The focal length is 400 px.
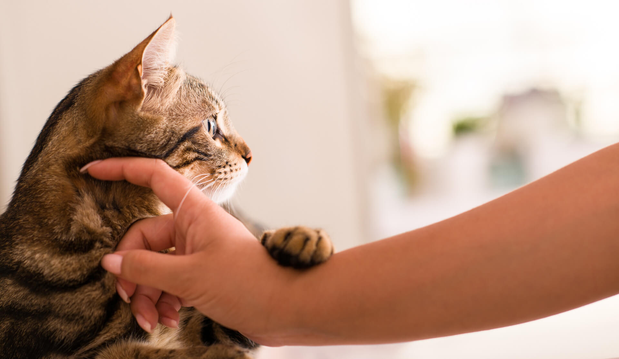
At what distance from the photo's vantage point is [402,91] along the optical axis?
6.95ft

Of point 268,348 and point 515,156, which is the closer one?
point 268,348

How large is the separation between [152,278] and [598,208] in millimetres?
521

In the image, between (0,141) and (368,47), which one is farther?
(368,47)

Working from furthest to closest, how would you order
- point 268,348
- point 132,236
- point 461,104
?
point 461,104 → point 268,348 → point 132,236

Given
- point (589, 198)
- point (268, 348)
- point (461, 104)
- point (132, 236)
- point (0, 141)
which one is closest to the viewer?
point (589, 198)

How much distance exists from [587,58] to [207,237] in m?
2.36

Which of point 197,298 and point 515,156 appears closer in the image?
point 197,298

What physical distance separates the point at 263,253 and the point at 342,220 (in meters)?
1.50

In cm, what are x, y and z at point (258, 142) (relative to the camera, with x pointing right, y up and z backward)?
(-23, 17, -183)

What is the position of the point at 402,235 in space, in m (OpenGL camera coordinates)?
(0.12, -0.07, -0.51)

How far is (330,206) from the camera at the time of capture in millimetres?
1958

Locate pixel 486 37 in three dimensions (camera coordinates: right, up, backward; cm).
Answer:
(91, 74, -207)

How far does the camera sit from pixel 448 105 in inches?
84.1

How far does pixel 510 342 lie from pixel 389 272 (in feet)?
2.25

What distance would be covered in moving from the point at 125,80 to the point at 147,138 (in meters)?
0.09

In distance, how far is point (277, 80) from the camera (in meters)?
1.84

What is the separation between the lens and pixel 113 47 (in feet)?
4.95

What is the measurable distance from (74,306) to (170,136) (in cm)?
29

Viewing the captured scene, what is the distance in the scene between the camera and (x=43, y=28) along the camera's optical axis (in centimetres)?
143

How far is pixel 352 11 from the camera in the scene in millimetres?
1944

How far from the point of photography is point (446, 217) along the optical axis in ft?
7.09

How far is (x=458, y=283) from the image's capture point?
46cm
